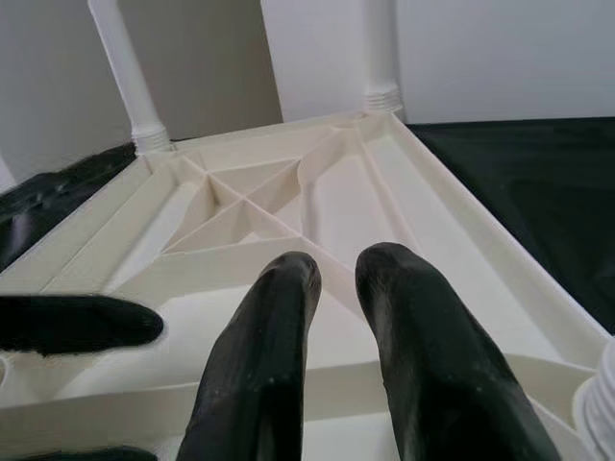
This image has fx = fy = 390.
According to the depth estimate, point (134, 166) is 47.3 cm from the camera.
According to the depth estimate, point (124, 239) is 31.6 cm from the camera.
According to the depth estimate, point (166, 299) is 24.5 cm from the camera.
